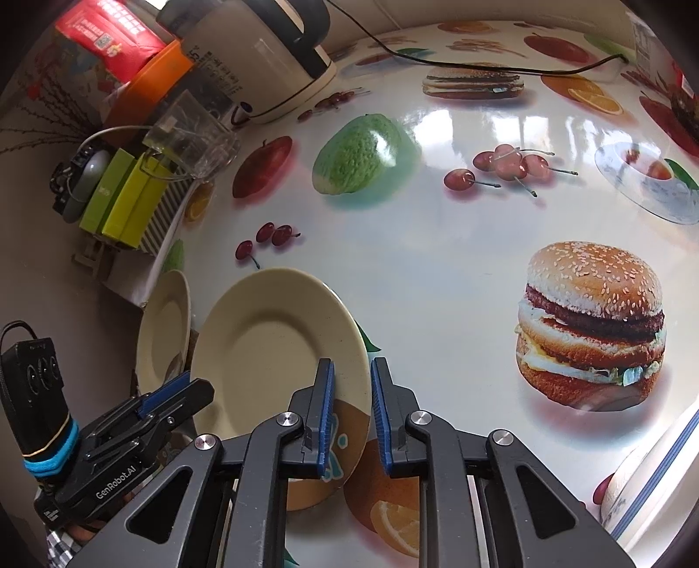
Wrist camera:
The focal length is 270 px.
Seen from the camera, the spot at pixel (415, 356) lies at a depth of 13 cm.
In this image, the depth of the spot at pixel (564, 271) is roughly 10 cm.
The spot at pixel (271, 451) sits 6 cm from the camera.
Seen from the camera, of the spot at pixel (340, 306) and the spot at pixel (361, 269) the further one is the spot at pixel (361, 269).
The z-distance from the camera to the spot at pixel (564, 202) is 11 cm.
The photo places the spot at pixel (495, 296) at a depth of 12 cm.
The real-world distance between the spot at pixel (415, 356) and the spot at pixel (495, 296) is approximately 5 cm.
